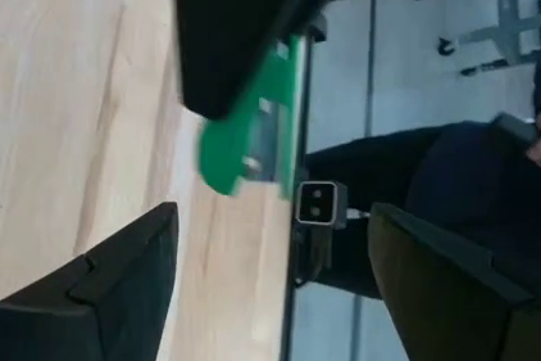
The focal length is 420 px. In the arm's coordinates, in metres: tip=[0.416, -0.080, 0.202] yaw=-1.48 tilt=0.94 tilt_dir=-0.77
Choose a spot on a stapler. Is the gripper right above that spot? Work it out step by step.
Stapler: at (248, 139)
Where the gripper would land: (6, 223)
Gap right in the image ≈ -0.017 m (measured in the arm's xy plane; from this camera angle, the point appears right of the landing spot)
Gap up in the image ≈ 0.017 m
Image right, in the arm's axes = (cos(yaw), sin(yaw)) = (cos(-1.48), sin(-1.48)) = (0.091, -0.996)
Image up, in the arm's axes = (-sin(yaw), cos(yaw)) = (0.996, 0.091)
Move = gap right × image right + gap up × image up = -0.017 × (0.091, -0.996) + 0.017 × (0.996, 0.091) = (0.015, 0.018) m
Goal = tip + move = (0.416, -0.080) + (0.015, 0.018) = (0.431, -0.062) m
Distance to move = √(0.015² + 0.018²) = 0.023 m
Lined up (within 0.02 m)? 0.023 ≥ 0.02, so no
